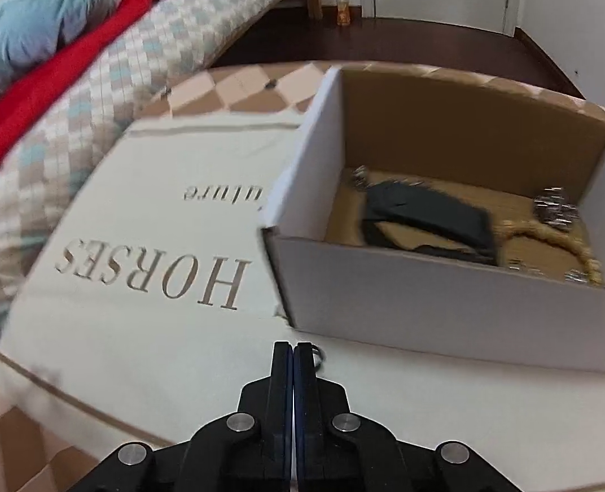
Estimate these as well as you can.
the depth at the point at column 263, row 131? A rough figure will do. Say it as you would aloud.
two hundred fifty-eight millimetres
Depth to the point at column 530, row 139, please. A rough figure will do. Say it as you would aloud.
one hundred sixty-four millimetres
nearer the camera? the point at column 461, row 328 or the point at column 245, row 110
the point at column 461, row 328
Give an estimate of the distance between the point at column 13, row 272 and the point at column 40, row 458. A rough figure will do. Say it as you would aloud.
one hundred ninety-nine millimetres
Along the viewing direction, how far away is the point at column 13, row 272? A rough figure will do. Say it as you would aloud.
two hundred forty-one millimetres
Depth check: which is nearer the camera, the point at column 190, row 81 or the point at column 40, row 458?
the point at column 40, row 458
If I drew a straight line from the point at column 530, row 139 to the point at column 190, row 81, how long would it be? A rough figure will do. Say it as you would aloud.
three hundred thirty-three millimetres
